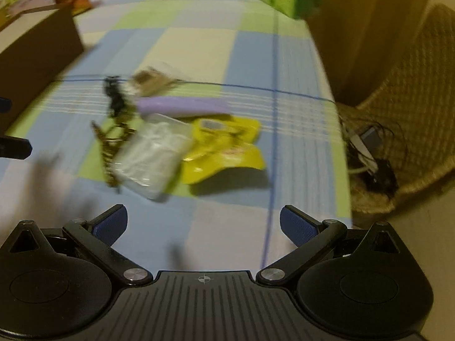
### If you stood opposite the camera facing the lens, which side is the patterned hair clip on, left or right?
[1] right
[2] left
[1]

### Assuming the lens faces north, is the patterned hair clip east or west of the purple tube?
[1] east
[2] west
[2]

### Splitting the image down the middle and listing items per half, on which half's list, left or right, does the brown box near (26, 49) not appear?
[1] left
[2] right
[2]

